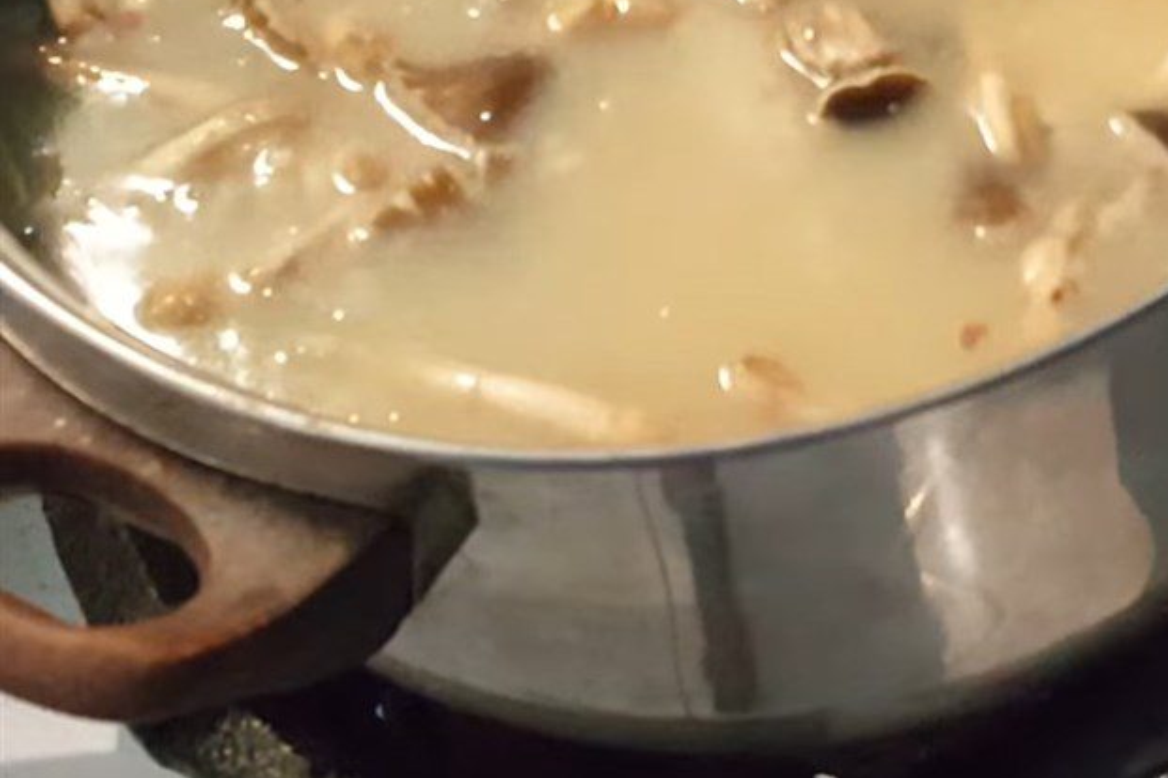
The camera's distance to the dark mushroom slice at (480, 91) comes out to 0.52 m.
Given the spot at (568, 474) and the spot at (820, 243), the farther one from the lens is the spot at (820, 243).
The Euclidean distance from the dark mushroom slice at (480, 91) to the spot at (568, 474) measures 0.12 m.
